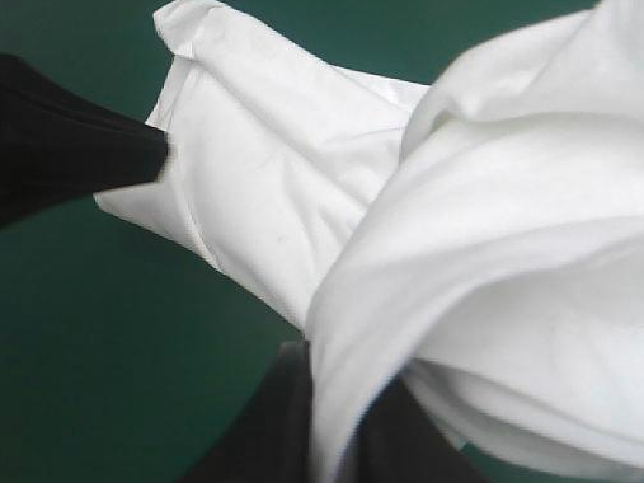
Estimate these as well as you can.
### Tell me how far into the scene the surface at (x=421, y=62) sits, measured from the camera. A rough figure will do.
Approx. 35 centimetres.

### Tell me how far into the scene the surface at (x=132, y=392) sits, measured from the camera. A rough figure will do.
Approx. 44 centimetres.

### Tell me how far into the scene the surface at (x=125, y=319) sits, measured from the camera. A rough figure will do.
Approx. 45 centimetres.

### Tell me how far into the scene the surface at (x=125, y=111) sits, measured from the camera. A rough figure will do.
Approx. 49 centimetres.

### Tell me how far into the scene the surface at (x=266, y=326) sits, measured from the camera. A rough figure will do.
Approx. 38 centimetres.

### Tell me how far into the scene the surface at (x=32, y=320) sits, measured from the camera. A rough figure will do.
Approx. 51 centimetres.

